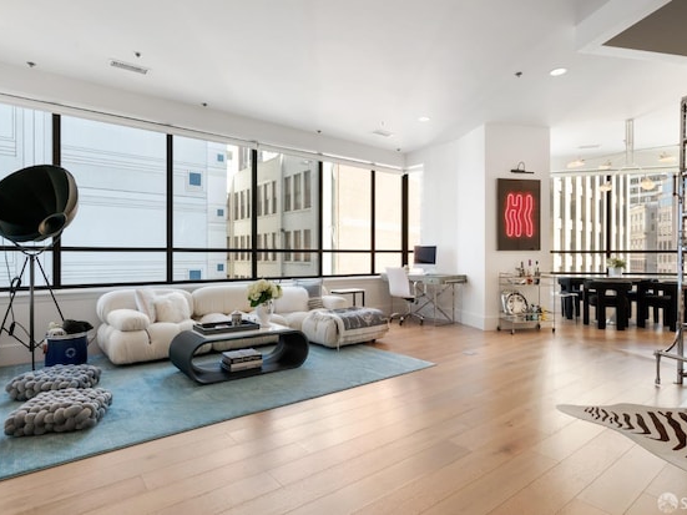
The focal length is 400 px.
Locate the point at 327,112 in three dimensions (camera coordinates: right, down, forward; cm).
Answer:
(-23, -208, 578)

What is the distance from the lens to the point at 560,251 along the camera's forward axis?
331 inches

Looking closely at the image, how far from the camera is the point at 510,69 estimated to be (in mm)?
4381

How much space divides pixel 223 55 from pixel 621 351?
5640mm

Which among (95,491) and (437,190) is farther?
(437,190)

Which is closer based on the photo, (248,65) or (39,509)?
(39,509)

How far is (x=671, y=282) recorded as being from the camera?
6.31m

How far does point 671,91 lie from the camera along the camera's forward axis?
16.5 ft

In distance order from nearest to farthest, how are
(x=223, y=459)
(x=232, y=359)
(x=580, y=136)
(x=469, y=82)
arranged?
(x=223, y=459)
(x=232, y=359)
(x=469, y=82)
(x=580, y=136)

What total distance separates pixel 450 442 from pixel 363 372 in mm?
1572

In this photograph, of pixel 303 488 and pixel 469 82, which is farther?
pixel 469 82

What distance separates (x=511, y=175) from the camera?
6308 millimetres

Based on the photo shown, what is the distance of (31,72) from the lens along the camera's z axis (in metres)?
4.42

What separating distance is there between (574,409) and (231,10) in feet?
13.7

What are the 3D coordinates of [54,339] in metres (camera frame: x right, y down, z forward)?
(-2.74, 0.78, 3.81)

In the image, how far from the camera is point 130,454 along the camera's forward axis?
2354 mm

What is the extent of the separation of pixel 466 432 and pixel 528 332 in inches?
155

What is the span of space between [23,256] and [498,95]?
5.99 metres

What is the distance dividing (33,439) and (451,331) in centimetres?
510

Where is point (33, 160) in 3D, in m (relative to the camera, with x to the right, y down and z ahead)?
(-3.61, -1.13, 4.68)

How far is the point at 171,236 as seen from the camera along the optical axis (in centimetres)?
558

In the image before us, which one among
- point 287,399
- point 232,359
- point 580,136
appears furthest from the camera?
point 580,136

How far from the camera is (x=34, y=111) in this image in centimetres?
464
